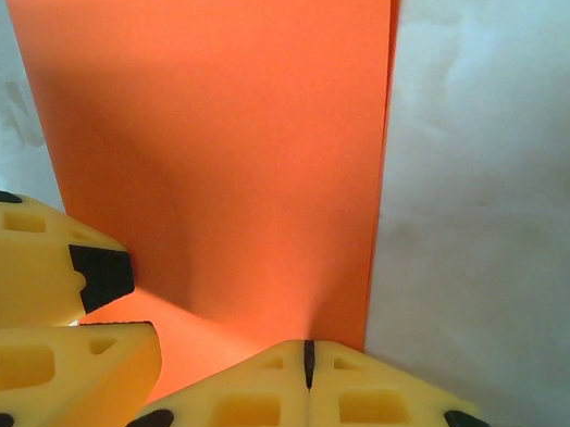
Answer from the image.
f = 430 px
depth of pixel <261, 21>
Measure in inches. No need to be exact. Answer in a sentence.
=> The z-distance from the camera to pixel <261, 21> is 3 in.
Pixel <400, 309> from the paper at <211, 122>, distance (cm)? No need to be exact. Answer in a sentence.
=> Measured in 3D, the distance from pixel <400, 309> to the paper at <211, 122> is 6 cm.
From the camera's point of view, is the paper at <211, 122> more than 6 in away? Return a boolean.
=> false
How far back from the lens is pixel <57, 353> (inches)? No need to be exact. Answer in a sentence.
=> From where the picture was taken, pixel <57, 353> is about 3 in away.
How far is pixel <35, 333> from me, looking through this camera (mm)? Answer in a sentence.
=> Relative to the camera, pixel <35, 333> sits at a depth of 86 mm.
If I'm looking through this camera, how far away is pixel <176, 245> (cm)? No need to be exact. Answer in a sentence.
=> Pixel <176, 245> is at a depth of 11 cm.
